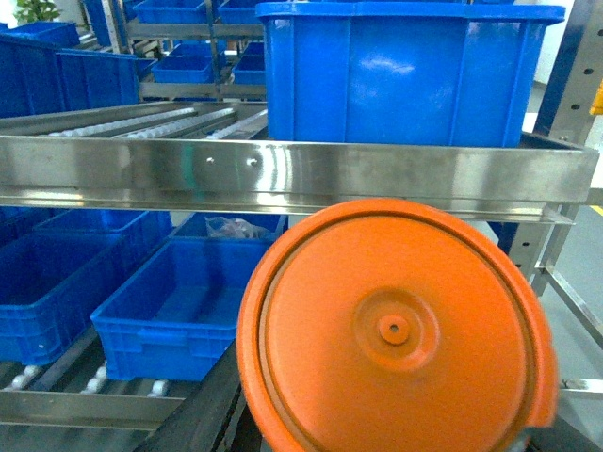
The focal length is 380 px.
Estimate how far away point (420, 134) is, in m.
0.475
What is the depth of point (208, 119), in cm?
101.4
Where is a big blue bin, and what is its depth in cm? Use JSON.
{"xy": [396, 76], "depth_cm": 44.8}
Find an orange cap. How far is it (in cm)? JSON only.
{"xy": [396, 330], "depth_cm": 6.5}
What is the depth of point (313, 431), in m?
0.064
